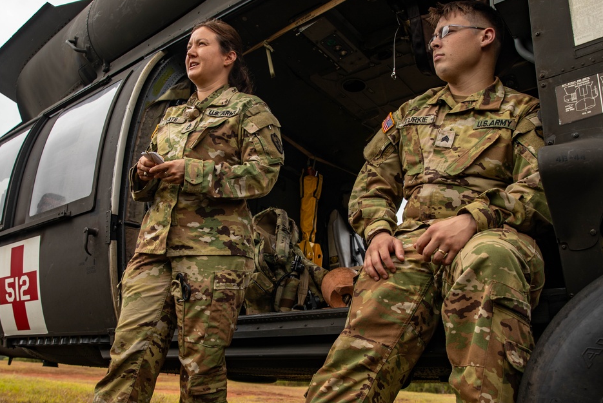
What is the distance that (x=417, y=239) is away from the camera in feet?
5.24

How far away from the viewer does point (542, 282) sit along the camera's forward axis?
1470 millimetres

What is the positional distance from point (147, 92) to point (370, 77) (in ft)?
4.78

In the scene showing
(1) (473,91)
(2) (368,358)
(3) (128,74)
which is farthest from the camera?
(3) (128,74)

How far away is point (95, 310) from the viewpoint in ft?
9.08

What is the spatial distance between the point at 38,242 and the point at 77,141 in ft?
2.02

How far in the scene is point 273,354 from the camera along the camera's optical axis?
2185mm

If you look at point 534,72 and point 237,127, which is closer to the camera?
point 237,127

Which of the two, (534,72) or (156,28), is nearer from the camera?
(534,72)

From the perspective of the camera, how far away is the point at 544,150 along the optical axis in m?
1.44

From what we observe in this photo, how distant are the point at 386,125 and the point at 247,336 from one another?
1.03m

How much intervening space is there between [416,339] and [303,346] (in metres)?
0.65

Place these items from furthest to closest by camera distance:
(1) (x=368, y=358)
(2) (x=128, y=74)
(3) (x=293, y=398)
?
(3) (x=293, y=398) > (2) (x=128, y=74) > (1) (x=368, y=358)

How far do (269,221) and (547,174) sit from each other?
2.55 metres

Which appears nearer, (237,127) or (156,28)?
(237,127)

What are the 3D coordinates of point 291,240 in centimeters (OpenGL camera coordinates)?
(-7, -26, -366)

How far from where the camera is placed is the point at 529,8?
1.59 m

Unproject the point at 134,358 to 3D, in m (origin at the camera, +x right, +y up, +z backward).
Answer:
(-0.57, -0.54, -1.89)

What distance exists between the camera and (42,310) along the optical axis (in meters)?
3.04

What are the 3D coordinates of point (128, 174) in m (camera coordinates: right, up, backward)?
(-0.89, 0.14, -2.83)

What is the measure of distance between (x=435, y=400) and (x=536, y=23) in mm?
8184

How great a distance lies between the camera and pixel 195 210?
6.75 feet

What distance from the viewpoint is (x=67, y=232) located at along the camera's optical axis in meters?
2.96
